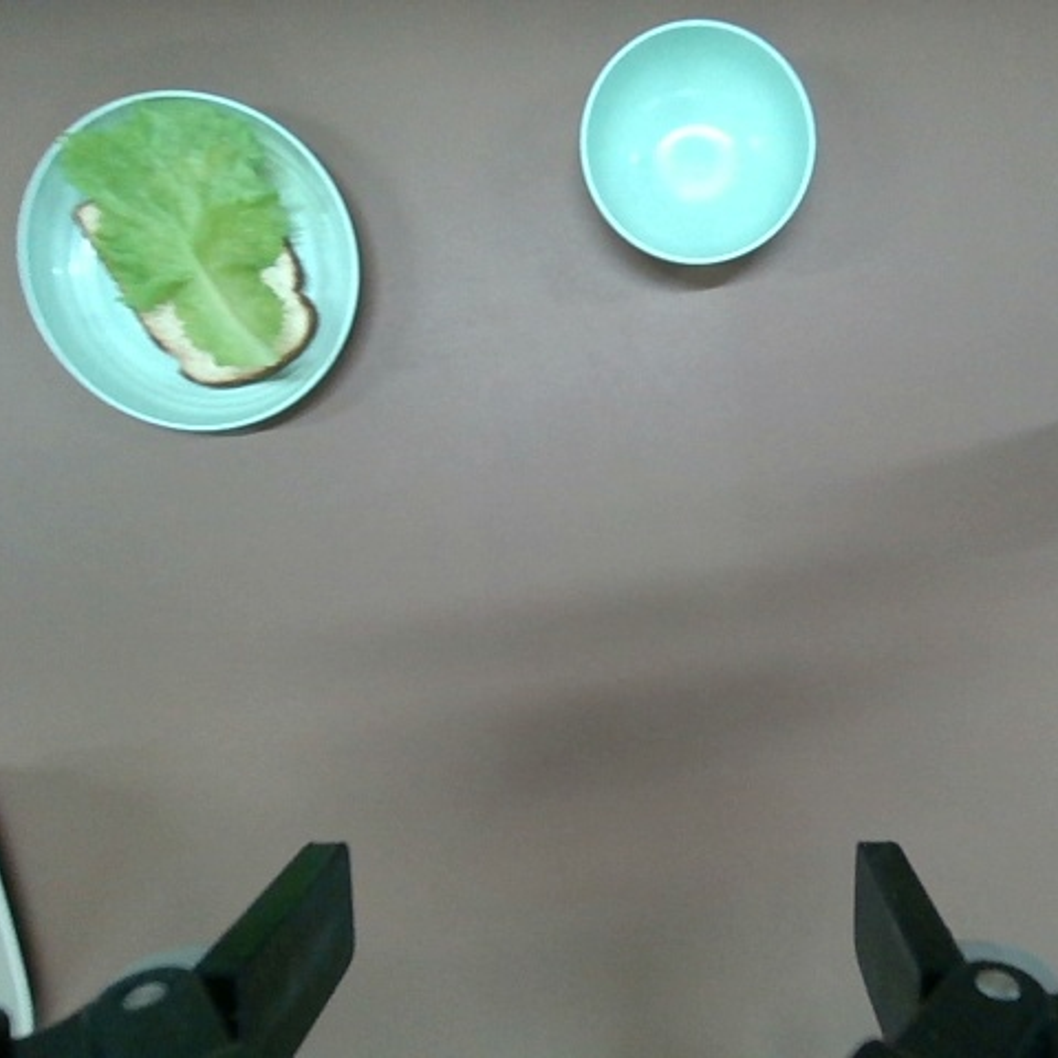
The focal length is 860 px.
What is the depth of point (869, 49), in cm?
53.4
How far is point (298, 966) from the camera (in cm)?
12.8
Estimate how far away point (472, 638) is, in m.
0.577
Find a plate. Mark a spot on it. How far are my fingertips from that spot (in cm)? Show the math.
Where the fingertips would meet: pixel (605, 861), depth ≈ 16.4 cm
Plate: pixel (91, 331), depth ≈ 52.7 cm
Ahead = object depth - fingertip depth = 52.7 - 16.4 = 36.3 cm
Right of the fingertips ≈ -34.3 cm
Down from the fingertips ≈ -19.1 cm
Distance = √(ahead² + right² + down²) = √(36.3² + (-34.3)² + (-19.1)²) = 53.5 cm
